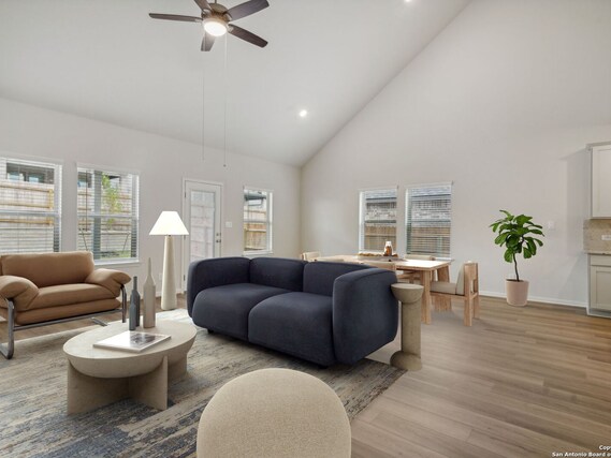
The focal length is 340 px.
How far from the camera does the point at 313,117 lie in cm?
643

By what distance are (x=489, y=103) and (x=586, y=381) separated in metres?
4.50

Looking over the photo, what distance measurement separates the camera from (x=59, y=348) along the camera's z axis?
118 inches

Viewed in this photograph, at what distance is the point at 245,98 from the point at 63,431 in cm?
479

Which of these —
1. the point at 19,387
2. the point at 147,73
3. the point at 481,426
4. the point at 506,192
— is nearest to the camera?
the point at 481,426

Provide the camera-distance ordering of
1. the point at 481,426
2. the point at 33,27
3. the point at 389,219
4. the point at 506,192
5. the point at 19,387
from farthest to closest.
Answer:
the point at 389,219, the point at 506,192, the point at 33,27, the point at 19,387, the point at 481,426

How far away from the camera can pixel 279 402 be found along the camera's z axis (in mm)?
1123

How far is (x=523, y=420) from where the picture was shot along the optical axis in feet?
6.33

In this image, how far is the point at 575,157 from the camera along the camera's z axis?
15.9 ft

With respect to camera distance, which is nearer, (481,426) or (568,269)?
(481,426)

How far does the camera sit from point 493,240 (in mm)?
5464

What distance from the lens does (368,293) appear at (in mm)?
2564

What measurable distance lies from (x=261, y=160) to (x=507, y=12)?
484cm

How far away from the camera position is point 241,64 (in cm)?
472

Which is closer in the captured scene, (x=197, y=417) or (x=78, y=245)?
(x=197, y=417)

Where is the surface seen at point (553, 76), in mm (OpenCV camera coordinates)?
(3664, -2255, 5008)

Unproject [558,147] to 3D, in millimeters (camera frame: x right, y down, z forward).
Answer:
(3711, -1197, 4966)

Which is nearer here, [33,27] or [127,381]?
[127,381]

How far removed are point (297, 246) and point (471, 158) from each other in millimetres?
4079

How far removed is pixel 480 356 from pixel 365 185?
4480 mm

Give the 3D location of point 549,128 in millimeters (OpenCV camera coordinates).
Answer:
(3623, -1503, 5039)

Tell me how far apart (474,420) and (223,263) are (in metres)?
2.63

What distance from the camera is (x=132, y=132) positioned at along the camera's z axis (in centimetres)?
503
